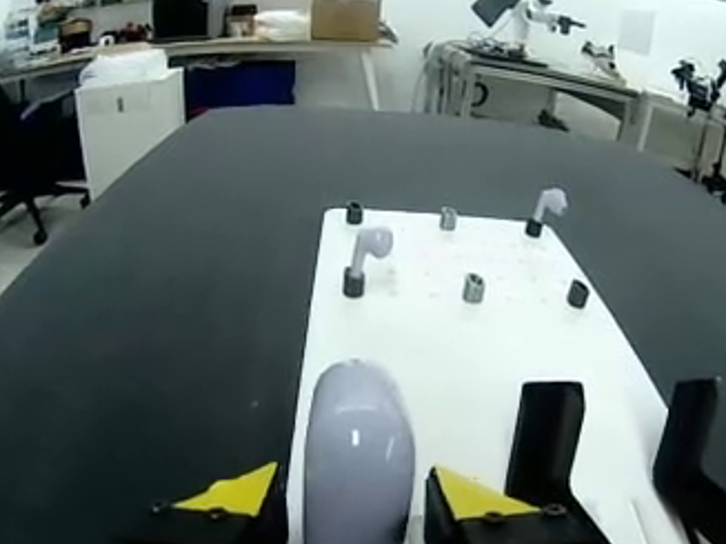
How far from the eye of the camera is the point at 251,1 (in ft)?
8.24

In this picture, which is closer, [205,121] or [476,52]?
[205,121]

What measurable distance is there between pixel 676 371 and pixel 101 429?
0.27 meters

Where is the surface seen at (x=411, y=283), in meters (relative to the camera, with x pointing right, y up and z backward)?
(0.025, -0.006, -0.243)

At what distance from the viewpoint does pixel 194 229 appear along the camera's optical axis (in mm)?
298

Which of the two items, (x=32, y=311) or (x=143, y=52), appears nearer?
(x=32, y=311)

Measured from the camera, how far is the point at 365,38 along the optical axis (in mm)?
2200

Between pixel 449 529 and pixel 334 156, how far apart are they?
1.293ft

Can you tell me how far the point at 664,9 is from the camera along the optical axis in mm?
2441

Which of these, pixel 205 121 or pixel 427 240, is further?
pixel 205 121

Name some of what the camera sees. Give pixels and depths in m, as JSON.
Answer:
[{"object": "pale earbud case", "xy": [358, 480], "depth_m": 0.088}]

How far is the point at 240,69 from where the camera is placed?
242.4 cm

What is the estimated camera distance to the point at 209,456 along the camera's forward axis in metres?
0.15

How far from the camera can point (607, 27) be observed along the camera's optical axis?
2563 millimetres

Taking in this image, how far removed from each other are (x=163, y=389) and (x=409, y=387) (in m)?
0.10

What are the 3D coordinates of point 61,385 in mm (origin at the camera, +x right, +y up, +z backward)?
(-133, -48, -171)

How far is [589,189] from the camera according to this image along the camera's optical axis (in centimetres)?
42.9

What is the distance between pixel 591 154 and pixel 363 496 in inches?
23.59
